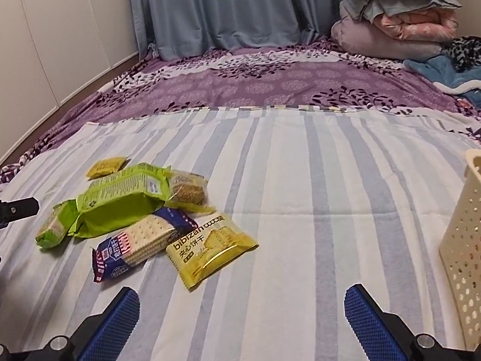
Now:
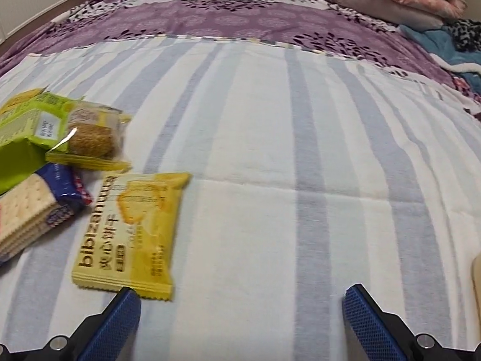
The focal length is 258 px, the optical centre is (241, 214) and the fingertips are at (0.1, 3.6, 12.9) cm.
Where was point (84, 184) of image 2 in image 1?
[190, 219]
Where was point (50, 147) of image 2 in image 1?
[159, 198]
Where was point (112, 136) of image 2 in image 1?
[203, 191]
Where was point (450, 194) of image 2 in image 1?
[421, 201]
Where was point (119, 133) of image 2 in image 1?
[205, 190]
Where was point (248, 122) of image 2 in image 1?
[282, 179]
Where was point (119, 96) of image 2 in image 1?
[194, 165]
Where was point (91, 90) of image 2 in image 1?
[169, 160]
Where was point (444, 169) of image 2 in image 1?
[418, 186]
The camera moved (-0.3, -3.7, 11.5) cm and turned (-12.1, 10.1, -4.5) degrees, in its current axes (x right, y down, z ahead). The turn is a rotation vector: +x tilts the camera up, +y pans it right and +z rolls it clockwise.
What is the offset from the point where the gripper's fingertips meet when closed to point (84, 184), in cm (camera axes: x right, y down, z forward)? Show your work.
Same point in image 1: (190, 219)
Lens distortion: too large to triangulate
Depth by eye ≈ 14.1 cm
Right of the camera ≈ -10.0 cm
Down from the camera ≈ -1.9 cm
From the fingertips = (right, down, depth) − fingertips = (-10.0, -1.9, 14.1) − (0.1, 3.6, 12.9) = (-10.1, -5.5, 1.2) cm
If I closed now, would that point be between the fingertips? no
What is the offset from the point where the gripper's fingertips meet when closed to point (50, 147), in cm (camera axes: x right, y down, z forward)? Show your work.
Same point in image 1: (159, 198)
Lens distortion: too large to triangulate
Depth by eye ≈ 14.2 cm
Right of the camera ≈ -13.6 cm
Down from the camera ≈ -4.8 cm
From the fingertips = (right, down, depth) − fingertips = (-13.6, -4.8, 14.2) − (0.1, 3.6, 12.9) = (-13.7, -8.4, 1.3) cm
If I closed now, would that point be between the fingertips? no
